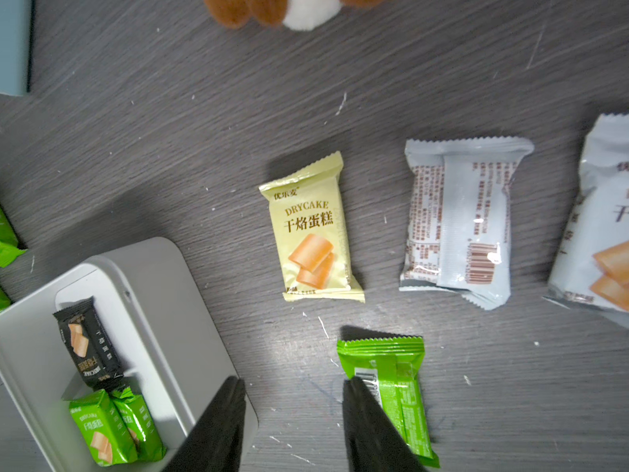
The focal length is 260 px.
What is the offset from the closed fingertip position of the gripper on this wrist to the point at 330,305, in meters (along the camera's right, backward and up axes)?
(0.015, -0.092, 0.005)

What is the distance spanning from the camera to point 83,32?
0.193 metres

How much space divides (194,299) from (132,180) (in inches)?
4.14

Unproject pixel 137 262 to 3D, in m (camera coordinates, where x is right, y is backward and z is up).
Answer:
(-0.120, -0.172, -0.017)

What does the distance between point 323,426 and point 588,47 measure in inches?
10.37

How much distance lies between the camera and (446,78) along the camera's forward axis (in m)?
0.142

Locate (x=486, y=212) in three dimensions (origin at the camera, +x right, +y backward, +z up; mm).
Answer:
(85, -135, 11)

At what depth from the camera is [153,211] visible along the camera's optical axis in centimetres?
21.1

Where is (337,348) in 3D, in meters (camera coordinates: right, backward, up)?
(0.015, -0.183, -0.072)

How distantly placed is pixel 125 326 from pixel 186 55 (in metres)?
0.223

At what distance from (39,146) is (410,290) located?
33.7 centimetres

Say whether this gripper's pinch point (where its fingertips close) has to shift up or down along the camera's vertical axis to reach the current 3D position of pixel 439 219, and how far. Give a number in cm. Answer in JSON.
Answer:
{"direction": "up", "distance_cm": 5.9}

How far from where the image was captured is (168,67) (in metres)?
0.181

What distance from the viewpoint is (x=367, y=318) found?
18.2 centimetres

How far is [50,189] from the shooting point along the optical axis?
23.9 centimetres

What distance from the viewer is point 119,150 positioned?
207 millimetres

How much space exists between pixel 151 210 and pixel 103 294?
10.0 centimetres

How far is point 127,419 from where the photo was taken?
24.4 cm

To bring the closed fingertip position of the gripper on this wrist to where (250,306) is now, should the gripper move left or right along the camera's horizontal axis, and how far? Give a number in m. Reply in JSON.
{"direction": "left", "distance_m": 0.047}

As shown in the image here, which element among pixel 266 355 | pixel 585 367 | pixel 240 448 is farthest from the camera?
pixel 266 355

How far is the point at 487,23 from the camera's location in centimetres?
13.3

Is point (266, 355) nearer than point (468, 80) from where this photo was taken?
No

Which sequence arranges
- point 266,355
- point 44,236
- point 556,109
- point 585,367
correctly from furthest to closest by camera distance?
point 44,236, point 266,355, point 585,367, point 556,109

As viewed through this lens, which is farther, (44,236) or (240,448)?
(44,236)

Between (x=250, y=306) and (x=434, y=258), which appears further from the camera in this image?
(x=250, y=306)

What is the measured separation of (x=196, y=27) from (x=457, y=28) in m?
0.155

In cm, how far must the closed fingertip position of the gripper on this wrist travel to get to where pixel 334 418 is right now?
13.9
